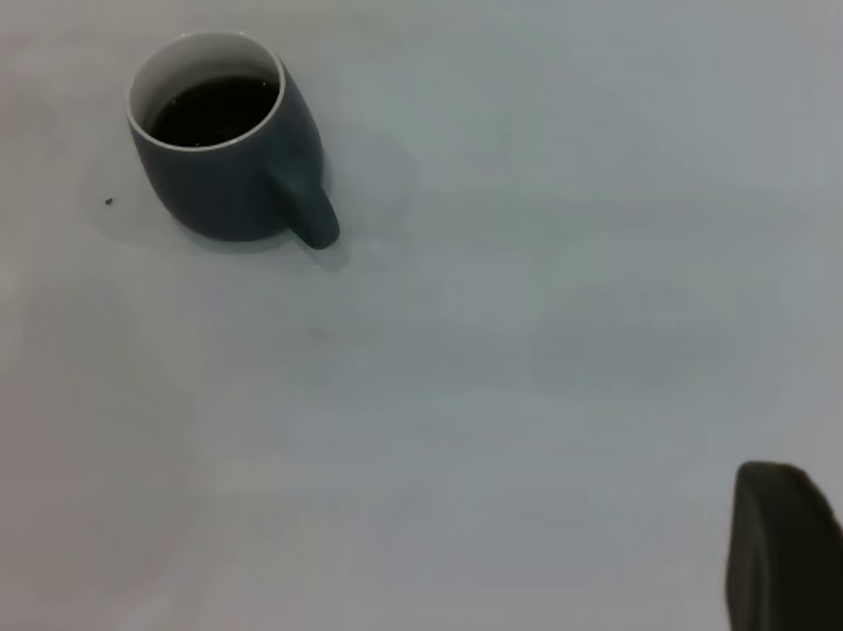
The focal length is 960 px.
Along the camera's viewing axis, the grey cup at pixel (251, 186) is 50.5 cm out.
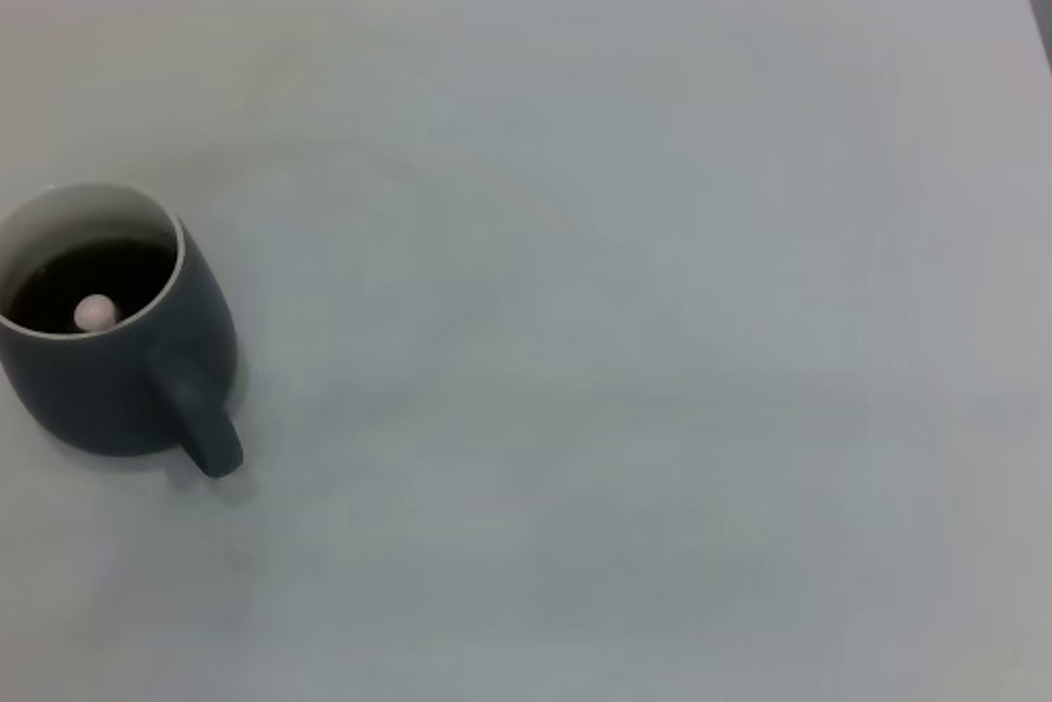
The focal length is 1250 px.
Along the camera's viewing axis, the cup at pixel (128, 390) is 51.1 cm out.
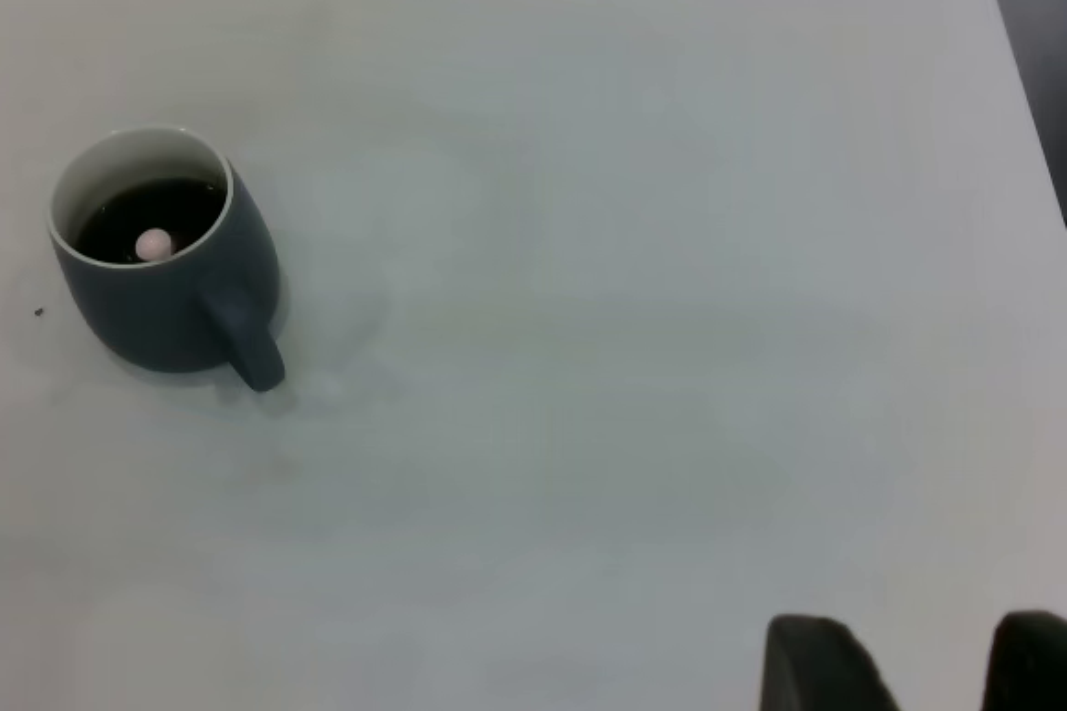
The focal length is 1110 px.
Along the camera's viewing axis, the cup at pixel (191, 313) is 51.2 cm out.
